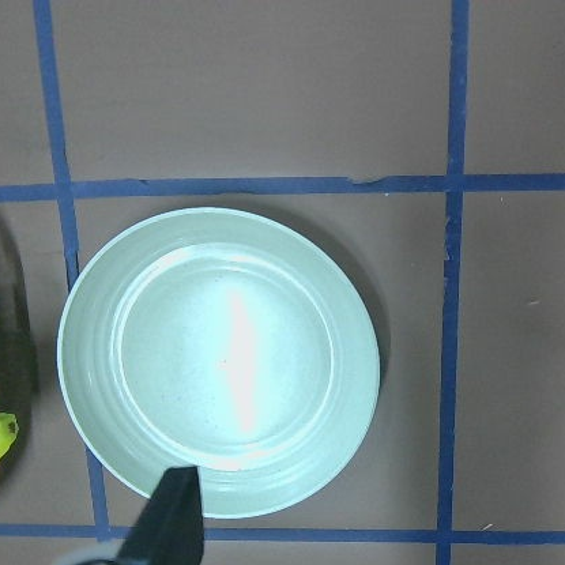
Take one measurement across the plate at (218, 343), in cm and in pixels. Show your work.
Real span ≈ 19.7 cm
Edge pixels: (63, 311), (373, 410)
Span in pixels = sqrt((373 - 63)^2 + (410 - 311)^2) = 325 px
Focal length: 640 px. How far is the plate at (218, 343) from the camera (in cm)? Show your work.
Distance from the camera = focal length * real span / span in pixels = 640 * 19.7 / 325 = 38.8 cm
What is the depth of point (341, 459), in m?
0.40
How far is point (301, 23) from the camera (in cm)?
36.3
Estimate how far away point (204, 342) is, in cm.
40.7
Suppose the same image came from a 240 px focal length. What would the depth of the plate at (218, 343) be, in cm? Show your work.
Distance from the camera = focal length * real span / span in pixels = 240 * 19.7 / 325 = 14.5 cm
